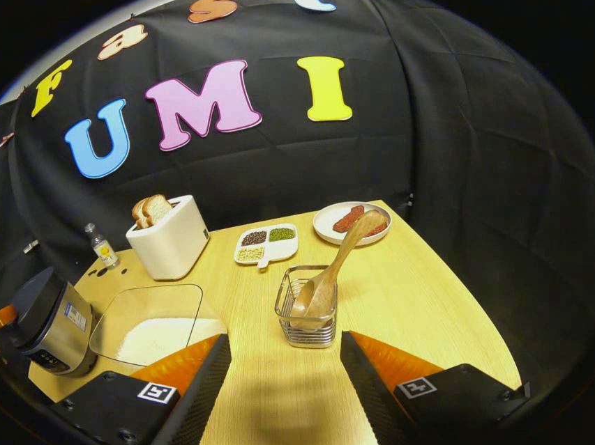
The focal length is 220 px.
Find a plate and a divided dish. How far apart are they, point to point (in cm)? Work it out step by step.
Plate: at (326, 224), depth ≈ 59.7 cm
Divided dish: at (268, 243), depth ≈ 56.1 cm
Offset in the image plane ≈ 16.4 cm
Depth offset = 59.7 - 56.1 = 3.6 cm
Total distance = √(offset in the image plane² + depth offset²) = √(16.4² + 3.6²) = 16.8 cm
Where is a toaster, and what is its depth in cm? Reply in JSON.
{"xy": [169, 237], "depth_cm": 46.4}
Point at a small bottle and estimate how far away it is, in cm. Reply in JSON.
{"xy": [99, 244], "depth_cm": 56.5}
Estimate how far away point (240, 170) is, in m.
0.713
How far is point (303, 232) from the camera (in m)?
0.592
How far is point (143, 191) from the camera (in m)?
0.672
